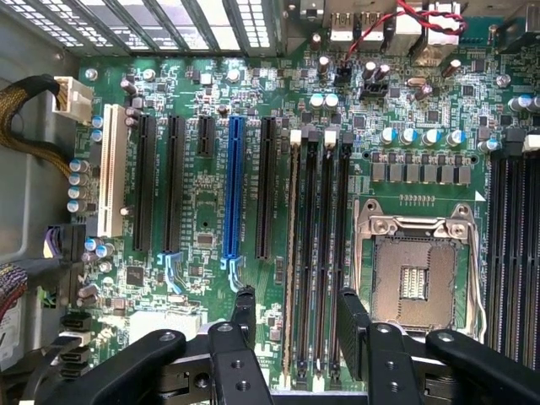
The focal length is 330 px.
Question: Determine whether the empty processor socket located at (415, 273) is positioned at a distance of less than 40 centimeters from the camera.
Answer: yes

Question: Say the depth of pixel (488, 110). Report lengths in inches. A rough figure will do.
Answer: It's 8 inches away.

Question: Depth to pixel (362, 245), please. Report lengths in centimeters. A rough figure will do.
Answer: Close to 21 centimeters.

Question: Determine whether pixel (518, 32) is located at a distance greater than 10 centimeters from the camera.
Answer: yes

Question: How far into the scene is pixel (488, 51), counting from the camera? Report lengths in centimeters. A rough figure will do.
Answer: It's 21 centimeters away.

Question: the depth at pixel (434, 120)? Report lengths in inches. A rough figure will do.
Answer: Pixel (434, 120) sits about 8 inches away.

